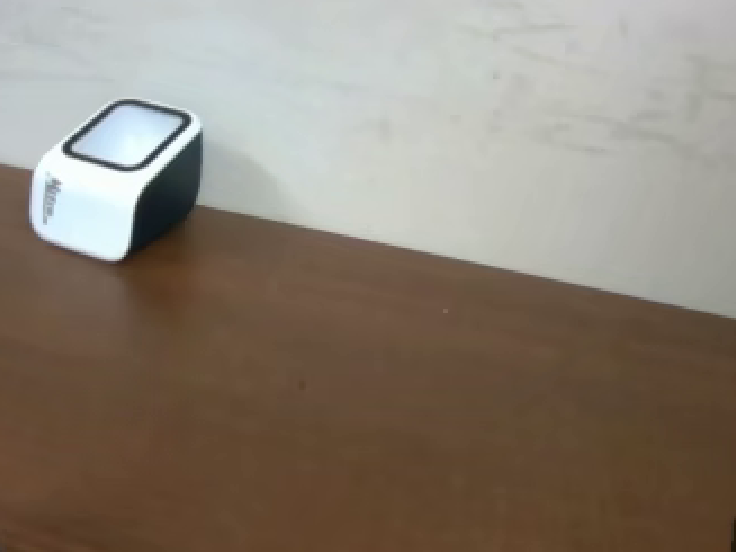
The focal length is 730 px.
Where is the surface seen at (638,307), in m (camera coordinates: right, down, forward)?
(0.221, 0.026, 0.607)

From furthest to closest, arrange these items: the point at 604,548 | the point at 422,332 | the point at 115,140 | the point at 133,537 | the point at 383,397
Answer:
1. the point at 115,140
2. the point at 422,332
3. the point at 383,397
4. the point at 604,548
5. the point at 133,537

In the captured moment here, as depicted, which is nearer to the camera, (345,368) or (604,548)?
(604,548)

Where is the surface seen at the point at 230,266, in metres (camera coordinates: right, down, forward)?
(-0.106, -0.007, 0.561)

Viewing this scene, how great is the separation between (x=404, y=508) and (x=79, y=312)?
0.829 ft

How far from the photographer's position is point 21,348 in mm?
424

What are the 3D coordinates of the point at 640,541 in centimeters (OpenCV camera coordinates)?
(13.5, 13.2, 36.0)

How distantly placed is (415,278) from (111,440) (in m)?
0.293

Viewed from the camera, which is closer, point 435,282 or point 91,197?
point 91,197

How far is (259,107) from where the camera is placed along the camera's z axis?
2.016ft

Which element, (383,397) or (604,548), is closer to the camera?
(604,548)

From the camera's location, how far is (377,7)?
1.858 ft

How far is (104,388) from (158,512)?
0.101m

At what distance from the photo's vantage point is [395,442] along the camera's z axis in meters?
0.401

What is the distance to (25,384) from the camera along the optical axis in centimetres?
39.4

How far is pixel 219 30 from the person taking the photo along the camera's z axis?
594mm

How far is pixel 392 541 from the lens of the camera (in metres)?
0.334

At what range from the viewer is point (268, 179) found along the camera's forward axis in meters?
0.641

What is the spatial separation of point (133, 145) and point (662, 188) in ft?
1.355

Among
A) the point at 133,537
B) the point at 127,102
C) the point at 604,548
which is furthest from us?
the point at 127,102

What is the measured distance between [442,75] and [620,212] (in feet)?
0.596

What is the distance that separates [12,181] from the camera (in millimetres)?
646

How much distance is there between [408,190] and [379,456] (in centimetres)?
29.0
